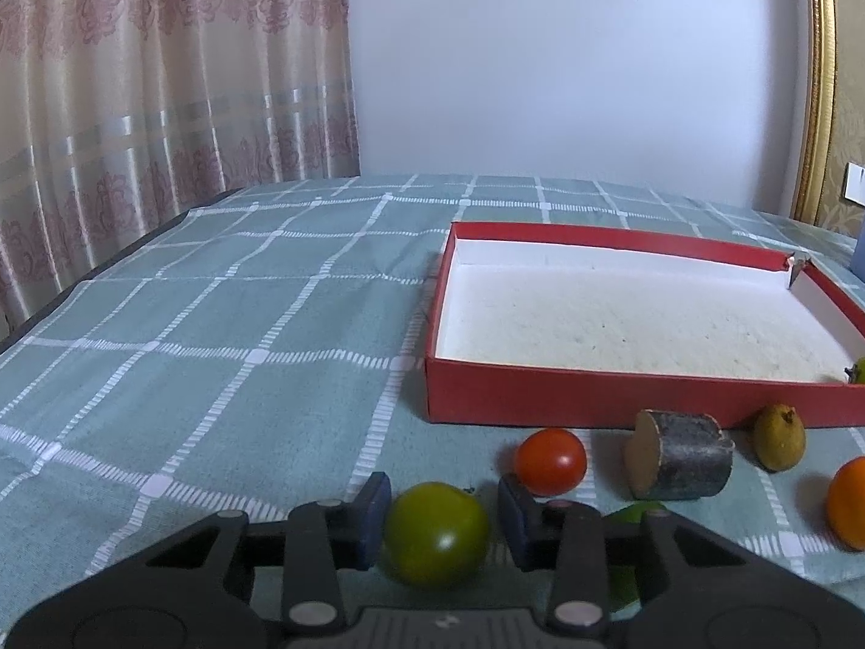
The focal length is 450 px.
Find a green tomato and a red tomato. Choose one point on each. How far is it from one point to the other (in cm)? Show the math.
Green tomato: at (436, 534), depth ≈ 12.2 cm
Red tomato: at (551, 462), depth ≈ 16.0 cm
Offset across the image ≈ 4.3 cm
Depth offset = 16.0 - 12.2 = 3.8 cm
Total distance = sqrt(offset across the image^2 + depth offset^2) = sqrt(4.3^2 + 3.8^2) = 5.7 cm
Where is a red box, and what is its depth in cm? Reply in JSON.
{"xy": [581, 403], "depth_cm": 18.2}
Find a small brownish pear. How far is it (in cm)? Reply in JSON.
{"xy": [778, 438], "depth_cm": 15.9}
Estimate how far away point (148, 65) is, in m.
0.599
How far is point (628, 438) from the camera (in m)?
0.189
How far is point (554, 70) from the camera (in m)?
0.909
